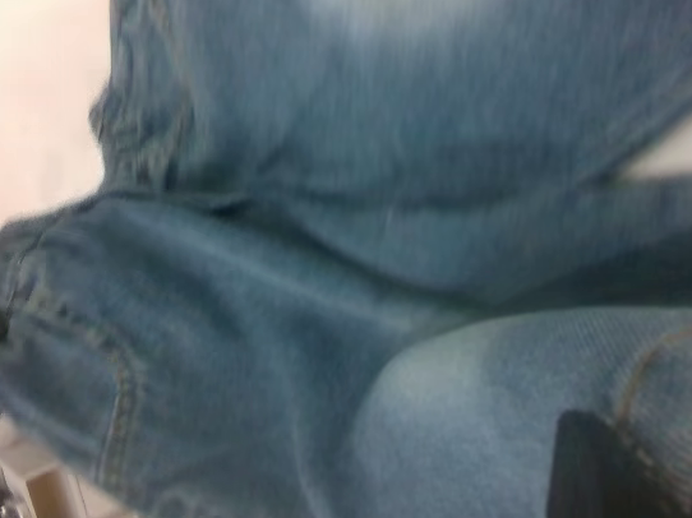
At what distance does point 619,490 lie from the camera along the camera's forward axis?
9.9 centimetres

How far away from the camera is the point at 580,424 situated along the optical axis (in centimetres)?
11.8

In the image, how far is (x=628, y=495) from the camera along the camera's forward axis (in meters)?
0.097

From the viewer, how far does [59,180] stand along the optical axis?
2.119 ft

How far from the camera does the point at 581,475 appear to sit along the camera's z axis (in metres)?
0.106

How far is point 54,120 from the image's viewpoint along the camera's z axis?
612 millimetres

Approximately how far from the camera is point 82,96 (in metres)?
0.556

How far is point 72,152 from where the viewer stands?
605 mm

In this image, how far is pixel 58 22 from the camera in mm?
548
